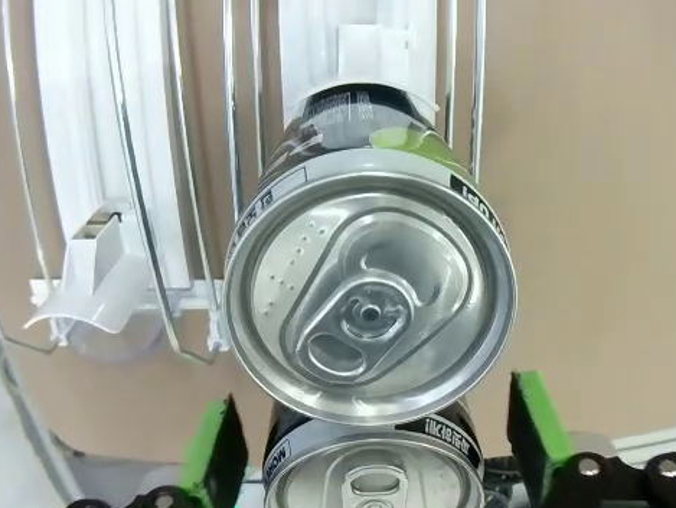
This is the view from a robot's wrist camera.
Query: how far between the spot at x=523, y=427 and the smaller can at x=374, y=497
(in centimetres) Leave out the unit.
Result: 4.1
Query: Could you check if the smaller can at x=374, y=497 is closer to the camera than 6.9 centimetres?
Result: No
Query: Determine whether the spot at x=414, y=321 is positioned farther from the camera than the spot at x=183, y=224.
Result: No
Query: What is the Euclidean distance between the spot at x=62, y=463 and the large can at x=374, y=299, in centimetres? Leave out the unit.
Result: 185.6
